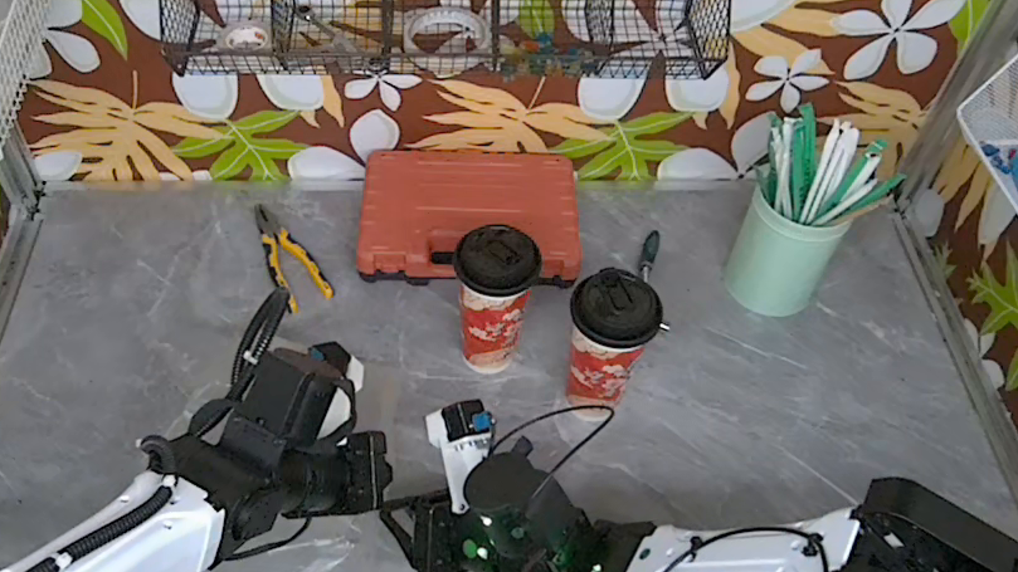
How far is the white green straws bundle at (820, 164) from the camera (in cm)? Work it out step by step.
Actual size ≈ 12.7 cm
Edges: (760, 164), (880, 164)
Size in the image = 880 - 760 = 120 px
Focal length ≈ 920 px
Depth = focal length · actual size / size in the image = 920 · 12.7 / 120 = 97.4 cm
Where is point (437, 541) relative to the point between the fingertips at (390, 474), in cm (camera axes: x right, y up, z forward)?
4.2, -3.4, -10.1
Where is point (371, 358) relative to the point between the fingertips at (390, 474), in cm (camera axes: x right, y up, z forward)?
-2.8, 9.2, 19.6
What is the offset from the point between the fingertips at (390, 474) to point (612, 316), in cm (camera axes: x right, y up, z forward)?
21.1, 14.9, 1.2
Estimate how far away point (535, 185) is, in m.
1.180
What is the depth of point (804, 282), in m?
1.076
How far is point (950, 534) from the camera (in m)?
0.496
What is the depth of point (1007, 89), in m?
1.059
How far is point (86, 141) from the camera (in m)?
1.221
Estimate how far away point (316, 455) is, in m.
0.744
